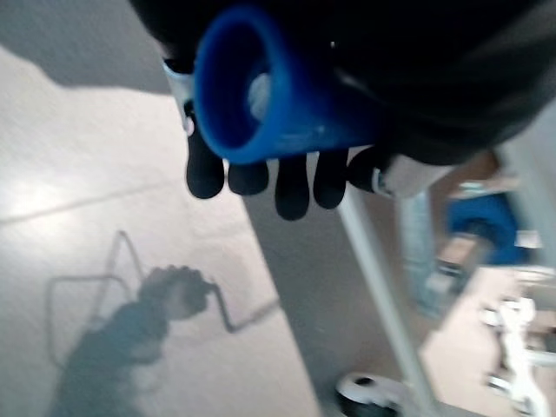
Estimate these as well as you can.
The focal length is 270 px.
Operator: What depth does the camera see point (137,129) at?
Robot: 19.3 in.
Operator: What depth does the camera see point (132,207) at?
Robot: 17.8 in.
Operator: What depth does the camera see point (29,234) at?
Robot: 14.9 in.
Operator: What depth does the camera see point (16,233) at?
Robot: 14.6 in.
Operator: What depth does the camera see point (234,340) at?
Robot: 18.6 in.
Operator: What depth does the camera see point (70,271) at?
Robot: 15.4 in.
